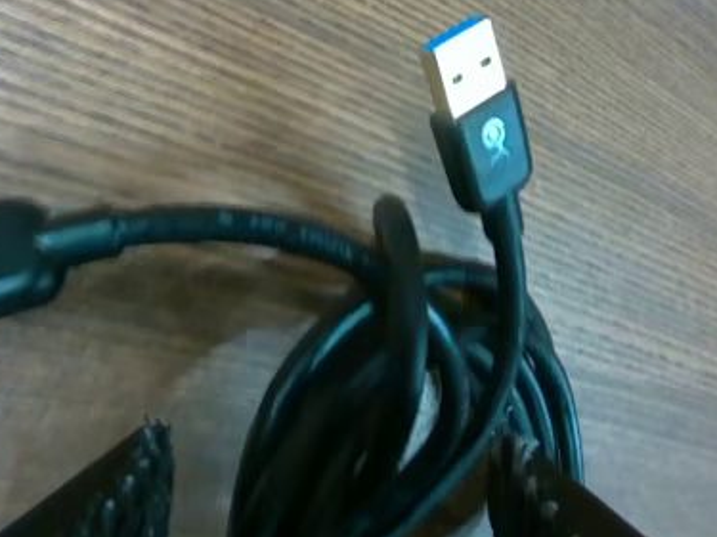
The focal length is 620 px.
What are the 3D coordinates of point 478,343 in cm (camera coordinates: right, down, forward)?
(2.4, 1.5, 12.4)

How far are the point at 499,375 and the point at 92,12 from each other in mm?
101

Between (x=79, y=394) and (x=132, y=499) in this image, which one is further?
(x=79, y=394)

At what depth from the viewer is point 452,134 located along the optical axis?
10.2 centimetres

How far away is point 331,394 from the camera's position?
0.345 feet

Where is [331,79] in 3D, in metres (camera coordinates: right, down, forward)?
(-0.006, -0.041, 0.132)

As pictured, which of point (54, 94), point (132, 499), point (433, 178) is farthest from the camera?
point (433, 178)

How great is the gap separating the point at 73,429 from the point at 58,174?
0.151 feet

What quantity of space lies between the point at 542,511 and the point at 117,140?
91 millimetres

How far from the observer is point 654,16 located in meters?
0.184

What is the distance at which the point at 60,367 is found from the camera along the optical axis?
110mm

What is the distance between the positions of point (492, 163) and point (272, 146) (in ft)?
0.151

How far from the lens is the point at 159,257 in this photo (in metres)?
0.117

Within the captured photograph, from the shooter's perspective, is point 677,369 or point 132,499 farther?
point 677,369

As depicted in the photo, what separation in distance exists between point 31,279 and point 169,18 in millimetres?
61

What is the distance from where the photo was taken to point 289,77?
0.127 metres

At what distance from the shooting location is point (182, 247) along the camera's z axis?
119 mm

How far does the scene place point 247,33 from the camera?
0.397ft

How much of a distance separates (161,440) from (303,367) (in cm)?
2.6

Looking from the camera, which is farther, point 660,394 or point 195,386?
point 660,394

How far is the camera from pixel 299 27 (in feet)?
0.415

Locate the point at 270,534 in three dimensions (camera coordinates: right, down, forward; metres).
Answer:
(-0.015, 0.043, 0.103)

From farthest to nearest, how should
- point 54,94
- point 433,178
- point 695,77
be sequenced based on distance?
point 695,77, point 433,178, point 54,94
